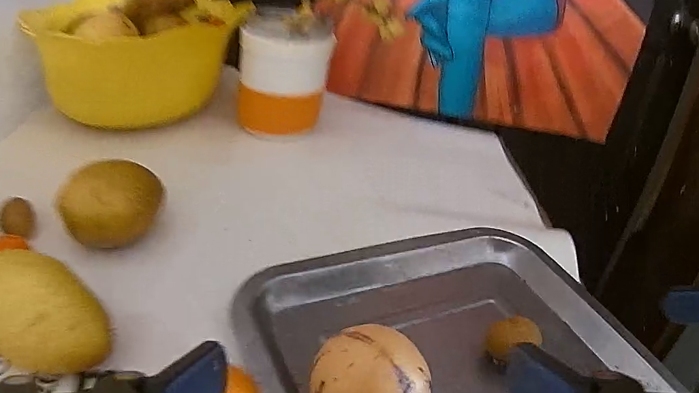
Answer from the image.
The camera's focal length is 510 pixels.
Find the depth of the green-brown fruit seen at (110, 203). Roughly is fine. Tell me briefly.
Roughly 26 centimetres from the viewpoint.

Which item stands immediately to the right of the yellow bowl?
The white-and-orange container

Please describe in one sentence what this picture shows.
The picture shows a pale tabletop bearing several round, fruit-like objects, a metal tray, a yellow bowl and a white-and-orange container, with a colourful picture or panel behind them.

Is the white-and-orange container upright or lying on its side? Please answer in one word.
Upright

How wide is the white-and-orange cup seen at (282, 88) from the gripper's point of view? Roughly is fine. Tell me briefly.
8 centimetres or so.

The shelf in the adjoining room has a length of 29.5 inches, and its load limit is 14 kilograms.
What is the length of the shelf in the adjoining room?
The shelf in the adjoining room is 29.5 inches long.

